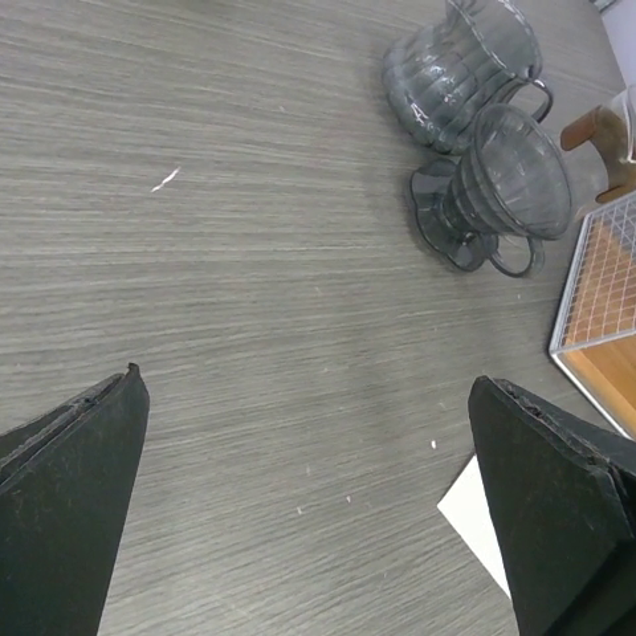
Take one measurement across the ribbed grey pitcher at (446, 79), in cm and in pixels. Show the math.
Actual size ≈ 12.0 cm
Opposite edges: (389, 103), (536, 43)
Size in the image = √((536 - 389)² + (103 - 43)²) = 159 px
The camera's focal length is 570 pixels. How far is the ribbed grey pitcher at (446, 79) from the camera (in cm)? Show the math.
Depth = focal length × actual size / size in the image = 570 × 12.0 / 159 = 43.0 cm
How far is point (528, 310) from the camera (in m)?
0.494
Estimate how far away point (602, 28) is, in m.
0.783
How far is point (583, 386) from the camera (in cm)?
49.9
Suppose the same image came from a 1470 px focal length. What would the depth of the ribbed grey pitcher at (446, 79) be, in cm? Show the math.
Depth = focal length × actual size / size in the image = 1470 × 12.0 / 159 = 110.9 cm
